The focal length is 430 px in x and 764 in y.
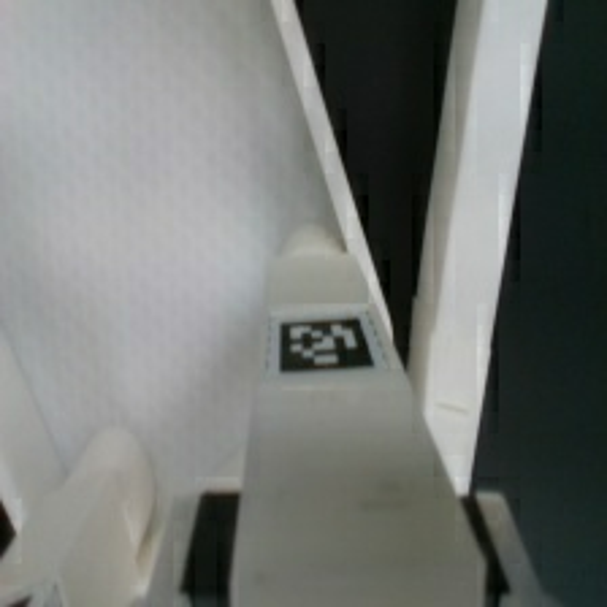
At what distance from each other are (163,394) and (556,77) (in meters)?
0.180

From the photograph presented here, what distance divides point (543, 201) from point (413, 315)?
59mm

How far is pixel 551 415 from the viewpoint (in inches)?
7.57

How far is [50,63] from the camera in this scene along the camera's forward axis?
0.560 ft

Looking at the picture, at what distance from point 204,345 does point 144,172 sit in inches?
1.87

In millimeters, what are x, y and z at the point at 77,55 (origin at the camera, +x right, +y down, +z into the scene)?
(-91, -54, 170)

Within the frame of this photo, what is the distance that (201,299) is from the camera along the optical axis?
185 mm

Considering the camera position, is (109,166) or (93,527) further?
(109,166)

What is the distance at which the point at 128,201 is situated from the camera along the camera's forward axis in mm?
179

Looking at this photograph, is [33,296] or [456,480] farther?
[33,296]

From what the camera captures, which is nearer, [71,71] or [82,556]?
[82,556]

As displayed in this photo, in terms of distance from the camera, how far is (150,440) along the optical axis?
19.5 cm

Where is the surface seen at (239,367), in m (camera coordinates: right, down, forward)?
(-0.030, 0.017, 0.189)

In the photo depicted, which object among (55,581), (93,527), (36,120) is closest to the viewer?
(55,581)

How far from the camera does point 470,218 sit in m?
0.150

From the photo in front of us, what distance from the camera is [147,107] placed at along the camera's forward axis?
173 millimetres

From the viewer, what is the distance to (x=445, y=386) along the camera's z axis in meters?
0.159

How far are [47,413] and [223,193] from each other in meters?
0.100

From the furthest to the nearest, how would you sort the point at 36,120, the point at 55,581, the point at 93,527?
the point at 36,120 → the point at 93,527 → the point at 55,581

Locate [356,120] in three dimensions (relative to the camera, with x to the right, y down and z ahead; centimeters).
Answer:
(2.0, -4.1, 17.5)

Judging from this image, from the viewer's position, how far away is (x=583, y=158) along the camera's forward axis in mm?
176

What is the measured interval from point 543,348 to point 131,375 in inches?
7.13

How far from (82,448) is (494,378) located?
18.6 centimetres
